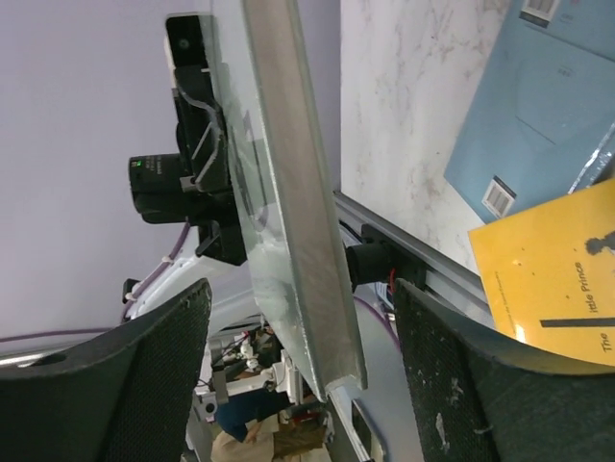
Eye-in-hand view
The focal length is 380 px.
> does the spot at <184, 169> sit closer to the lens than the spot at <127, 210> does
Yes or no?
yes
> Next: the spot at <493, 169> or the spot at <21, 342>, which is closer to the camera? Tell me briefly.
Closer: the spot at <493, 169>
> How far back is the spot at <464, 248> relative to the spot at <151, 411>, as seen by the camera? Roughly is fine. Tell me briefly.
The spot at <464, 248> is 33 cm farther back.
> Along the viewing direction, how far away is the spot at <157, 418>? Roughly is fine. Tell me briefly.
About 9 cm.
